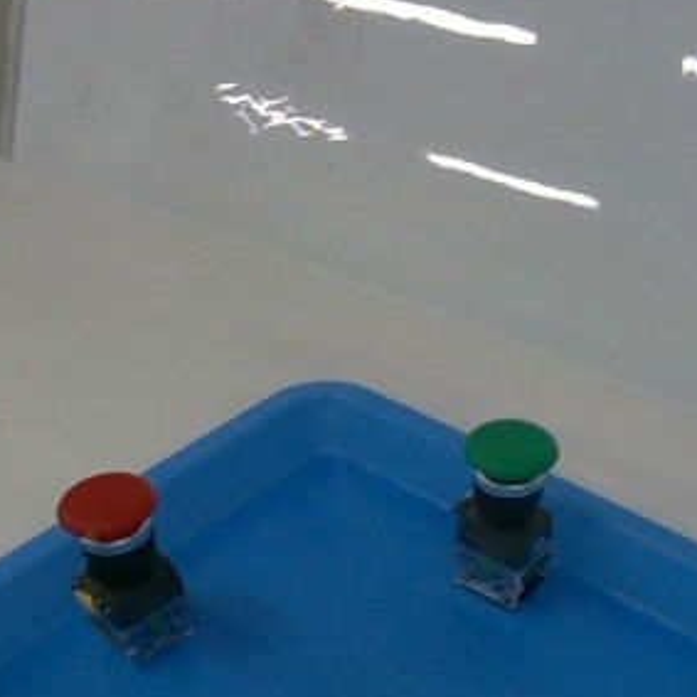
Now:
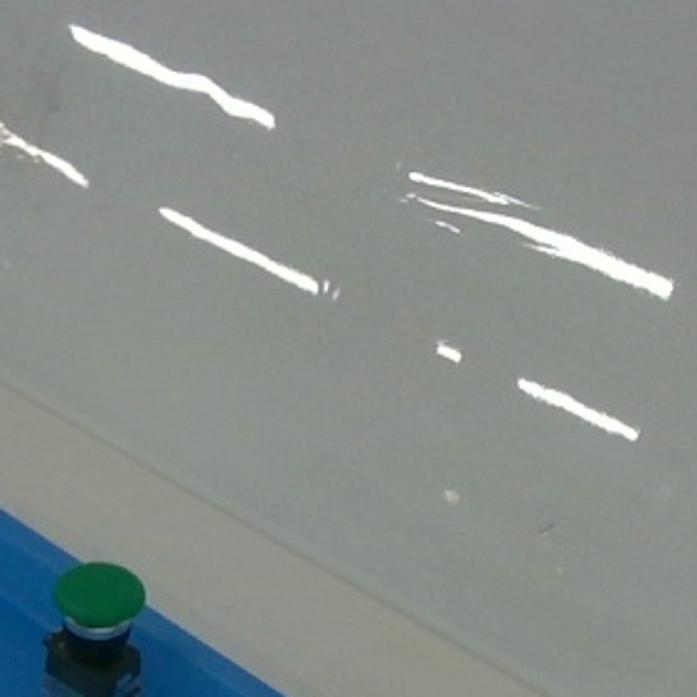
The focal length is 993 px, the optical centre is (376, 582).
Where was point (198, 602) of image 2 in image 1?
[586, 471]
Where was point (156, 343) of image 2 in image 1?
[502, 217]
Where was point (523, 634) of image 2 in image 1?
out of view
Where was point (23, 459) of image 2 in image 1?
[384, 355]
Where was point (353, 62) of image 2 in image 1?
out of view
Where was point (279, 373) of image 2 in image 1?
[641, 221]
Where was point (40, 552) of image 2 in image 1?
[428, 431]
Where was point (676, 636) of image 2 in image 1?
out of view
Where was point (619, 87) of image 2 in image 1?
out of view
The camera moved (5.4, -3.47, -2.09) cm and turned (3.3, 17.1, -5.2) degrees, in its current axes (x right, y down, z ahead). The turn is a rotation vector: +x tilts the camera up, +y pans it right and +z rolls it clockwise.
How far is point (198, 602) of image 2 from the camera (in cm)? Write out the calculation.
In image 1: (586, 471)
Lens distortion: small
Without the rotation = (586, 471) rotated by (-3.3, -17.1, 5.2) degrees = (293, 536)
Disparity in x = 293 − 198 = 95 px
Pixels from centre = 293 − 376 = -83 px
Depth = (focal length × move right − pixels from centre × move ahead) ÷ disparity = (993 × 5.4 − (-83) × (-2.09)) ÷ 95 = (5362.2 − 173.47) ÷ 95 = 5188.73 ÷ 95 = 54.6 cm
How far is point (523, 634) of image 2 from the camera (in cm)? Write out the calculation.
In image 1: out of view, so can't triangulate
Depth ≈ 57.2 cm
